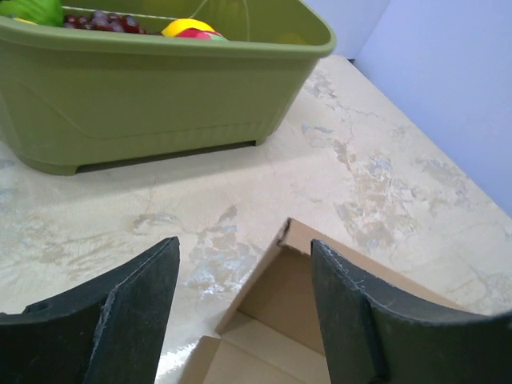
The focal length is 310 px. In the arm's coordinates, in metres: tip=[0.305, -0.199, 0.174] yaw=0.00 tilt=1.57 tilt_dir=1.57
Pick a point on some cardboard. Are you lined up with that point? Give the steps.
Cardboard: pixel (269, 343)
Going straight down, the gripper lands at: (190, 346)
Offset right in the image ≈ 0.072 m
Offset up in the image ≈ 0.008 m
Image right, in the arm's axes = (cos(yaw), sin(yaw)) = (cos(0.00), sin(0.00)) = (1.000, 0.000)
Image up, in the arm's axes = (-sin(yaw), cos(yaw)) = (0.000, 1.000)
Move = offset right · image right + offset up · image up = 0.072 · (1.000, 0.000) + 0.008 · (0.000, 1.000) = (0.072, 0.008) m
Target = tip + move = (0.305, -0.199) + (0.072, 0.008) = (0.377, -0.191) m
Length of the move = √(0.072² + 0.008²) = 0.072 m
Lined up (within 0.02 m)? 0.072 ≥ 0.02, so no
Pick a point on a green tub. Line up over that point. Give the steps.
Green tub: pixel (90, 98)
Going straight down, the gripper lands at: (190, 346)
Offset right in the image ≈ -0.121 m
Offset up in the image ≈ 0.147 m
Image right, in the arm's axes = (cos(yaw), sin(yaw)) = (cos(0.00), sin(0.00)) = (1.000, 0.000)
Image up, in the arm's axes = (-sin(yaw), cos(yaw)) = (0.000, 1.000)
Move = offset right · image right + offset up · image up = -0.121 · (1.000, 0.000) + 0.147 · (0.000, 1.000) = (-0.121, 0.147) m
Target = tip + move = (0.305, -0.199) + (-0.121, 0.147) = (0.184, -0.052) m
Length of the move = √((-0.121)² + 0.147²) = 0.190 m
Lined up already (within 0.02 m)? 0.190 ≥ 0.02, so no
